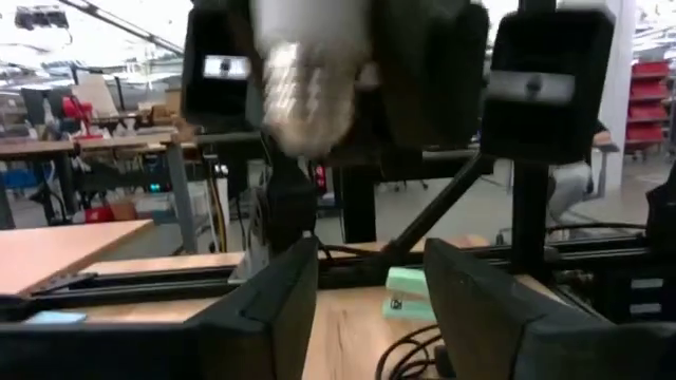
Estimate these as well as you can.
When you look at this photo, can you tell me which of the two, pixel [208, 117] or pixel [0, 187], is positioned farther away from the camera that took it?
Pixel [0, 187].
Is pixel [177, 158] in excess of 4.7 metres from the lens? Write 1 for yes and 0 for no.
0
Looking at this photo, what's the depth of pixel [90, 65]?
Approximately 3.8 metres.
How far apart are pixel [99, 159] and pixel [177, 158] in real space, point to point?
Approximately 1.1 metres.
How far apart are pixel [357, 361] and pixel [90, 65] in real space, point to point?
Approximately 4.7 metres.
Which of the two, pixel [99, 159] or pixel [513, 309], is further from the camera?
Pixel [99, 159].
